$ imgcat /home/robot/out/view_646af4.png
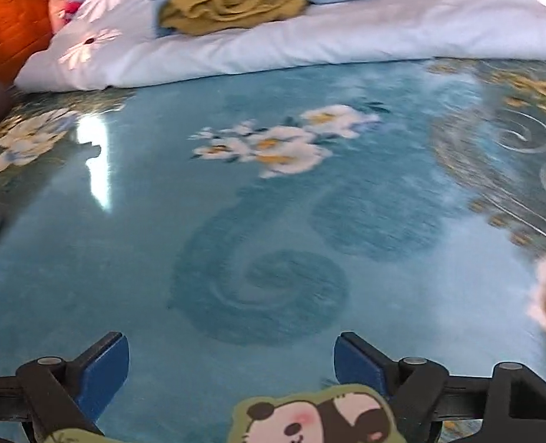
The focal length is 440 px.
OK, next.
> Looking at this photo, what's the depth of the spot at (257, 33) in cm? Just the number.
63
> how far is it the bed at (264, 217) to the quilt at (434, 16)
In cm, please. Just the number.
40
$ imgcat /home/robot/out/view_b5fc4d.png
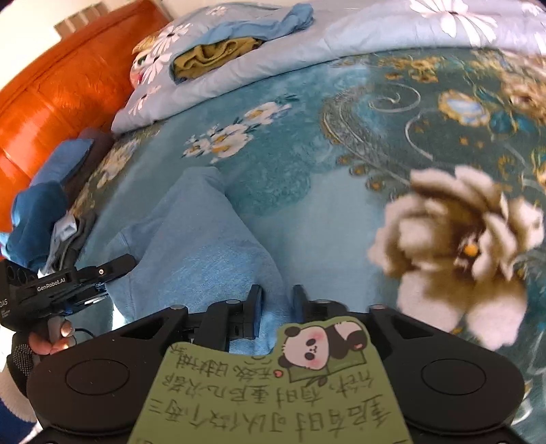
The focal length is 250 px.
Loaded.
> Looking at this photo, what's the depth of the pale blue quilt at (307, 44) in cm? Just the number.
41
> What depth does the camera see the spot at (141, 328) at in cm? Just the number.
7
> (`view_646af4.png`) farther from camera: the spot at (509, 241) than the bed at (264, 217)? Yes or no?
no
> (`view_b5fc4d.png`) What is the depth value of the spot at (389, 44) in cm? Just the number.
36
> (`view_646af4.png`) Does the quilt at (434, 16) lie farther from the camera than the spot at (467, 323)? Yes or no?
yes
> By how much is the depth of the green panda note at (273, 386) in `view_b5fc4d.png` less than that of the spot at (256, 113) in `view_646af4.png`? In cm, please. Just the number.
52
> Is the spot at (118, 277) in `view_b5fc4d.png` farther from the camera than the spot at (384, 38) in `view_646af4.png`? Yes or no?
no
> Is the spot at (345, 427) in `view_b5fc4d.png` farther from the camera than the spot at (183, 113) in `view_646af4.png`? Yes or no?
no
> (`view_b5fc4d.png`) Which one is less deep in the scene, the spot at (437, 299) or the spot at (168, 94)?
spot at (437, 299)
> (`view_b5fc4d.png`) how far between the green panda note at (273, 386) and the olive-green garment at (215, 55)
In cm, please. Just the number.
71
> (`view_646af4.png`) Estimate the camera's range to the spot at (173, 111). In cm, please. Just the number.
63
